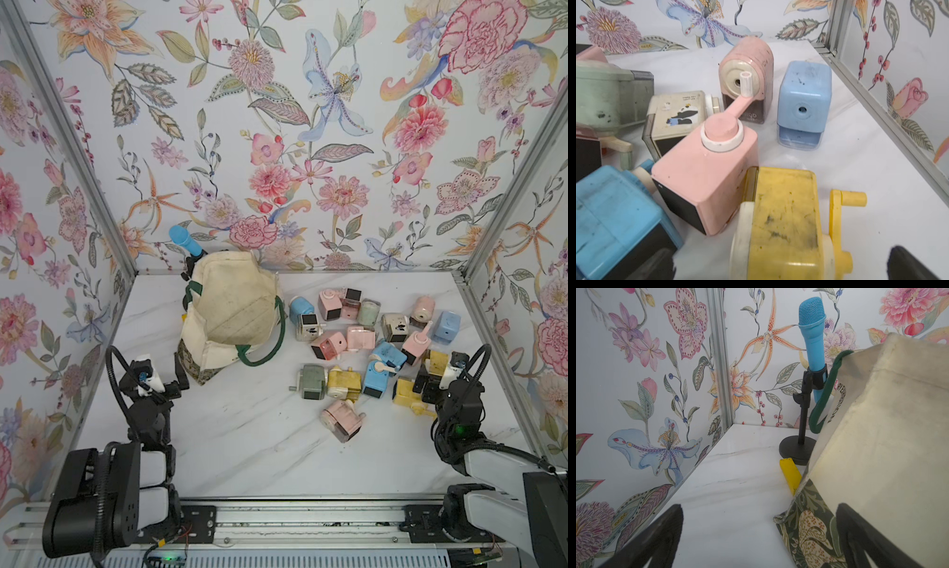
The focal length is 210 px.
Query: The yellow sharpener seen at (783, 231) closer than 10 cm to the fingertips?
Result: yep
